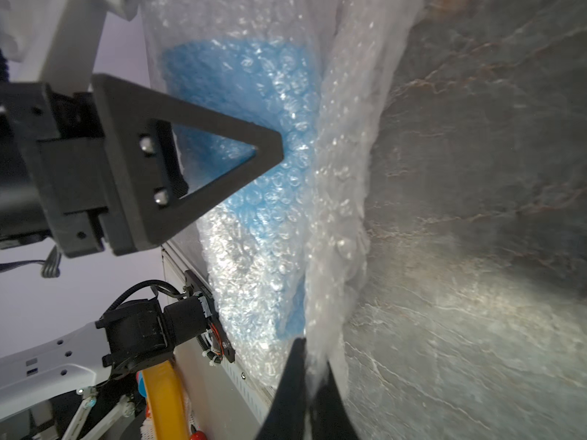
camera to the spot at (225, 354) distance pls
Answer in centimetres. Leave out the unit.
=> 41.4
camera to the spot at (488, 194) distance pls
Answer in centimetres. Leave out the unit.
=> 10.9
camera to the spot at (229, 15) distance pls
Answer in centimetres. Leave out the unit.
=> 11.7
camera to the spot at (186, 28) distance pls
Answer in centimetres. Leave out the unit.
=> 12.1
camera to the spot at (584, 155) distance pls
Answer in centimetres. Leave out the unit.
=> 8.5
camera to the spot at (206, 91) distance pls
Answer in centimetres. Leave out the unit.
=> 12.8
